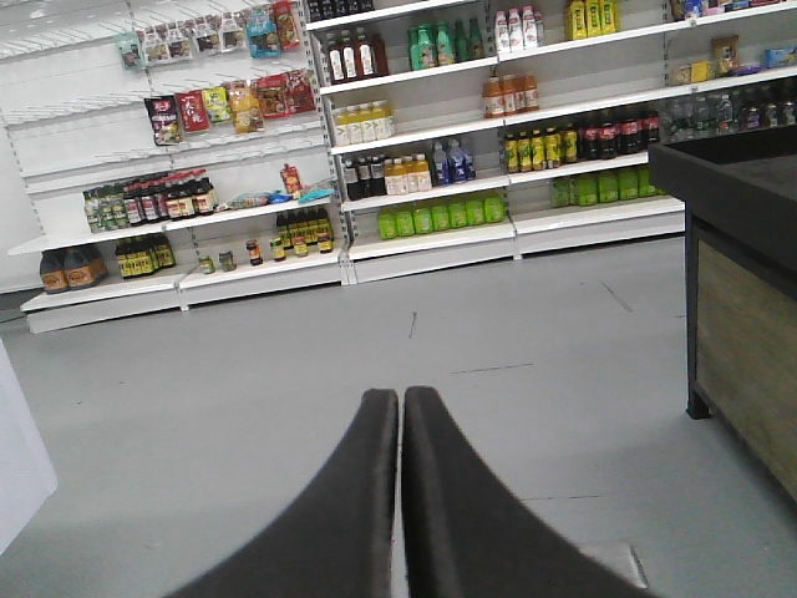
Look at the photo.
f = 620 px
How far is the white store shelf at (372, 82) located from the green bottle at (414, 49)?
Roughly 10.3in.
